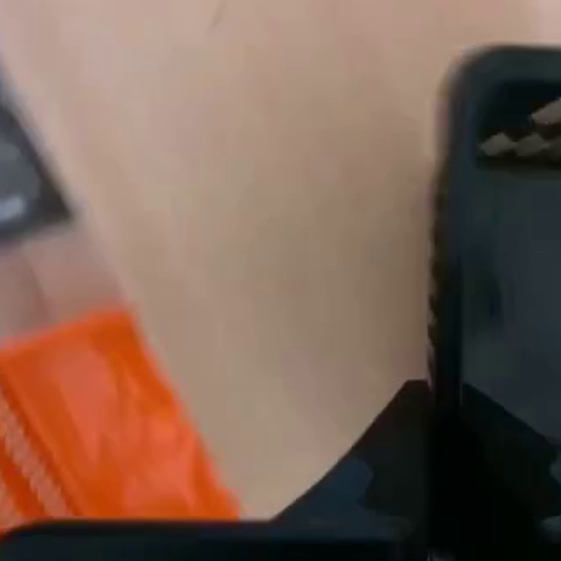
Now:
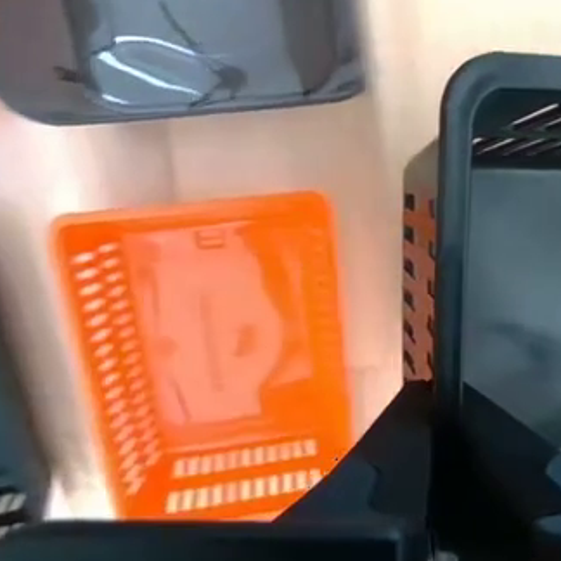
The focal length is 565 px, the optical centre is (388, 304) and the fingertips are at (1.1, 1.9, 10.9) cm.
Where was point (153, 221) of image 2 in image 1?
[14, 349]
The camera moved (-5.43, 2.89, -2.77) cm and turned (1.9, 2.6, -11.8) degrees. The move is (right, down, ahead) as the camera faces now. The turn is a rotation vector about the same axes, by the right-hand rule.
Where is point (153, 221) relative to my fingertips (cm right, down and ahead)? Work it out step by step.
In image 1: (14, 349)
Lens distortion: small
With the camera's turn undone = (14, 349) rotated by (-1.9, -2.6, 11.8) degrees = (-28, 287)
Parallax in x = -28 - 153 = -181 px
Pixels from centre = -28 - 388 = -416 px
Depth = (focal length * move right - pixels from centre * move ahead) / parallax = (565 * (-5.43) - (-416) * (-2.77)) / (-181) = (-3067.95 - 1152.32) / (-181) = -4220.27 / (-181) = 23.3 cm
Right of the camera = (x - centre x) * depth / focal length = (153 - 388) * 23.3 / 565 = -9.7 cm
Down from the camera = (y - centre y) * depth / focal length = (221 - 304) * 23.3 / 565 = -3.4 cm
From the fingertips = (right, down, depth) - fingertips = (-9.7, -3.4, 23.3) - (1.1, 1.9, 10.9) = (-10.8, -5.3, 12.4) cm
Is that point where the fingertips would close? no
